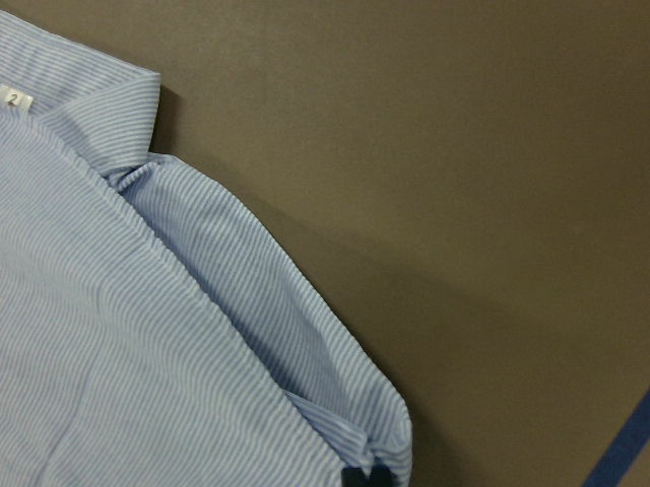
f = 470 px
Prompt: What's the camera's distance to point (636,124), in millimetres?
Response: Point (636,124) sits about 194 mm away.

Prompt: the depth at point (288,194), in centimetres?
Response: The camera is 22.4 cm from point (288,194).

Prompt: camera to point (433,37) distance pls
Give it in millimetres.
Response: I'd estimate 216 mm.

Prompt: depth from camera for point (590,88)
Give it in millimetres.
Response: About 199 mm.

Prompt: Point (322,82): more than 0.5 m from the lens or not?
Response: nope

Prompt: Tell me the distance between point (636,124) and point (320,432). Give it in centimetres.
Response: About 17.8 cm.

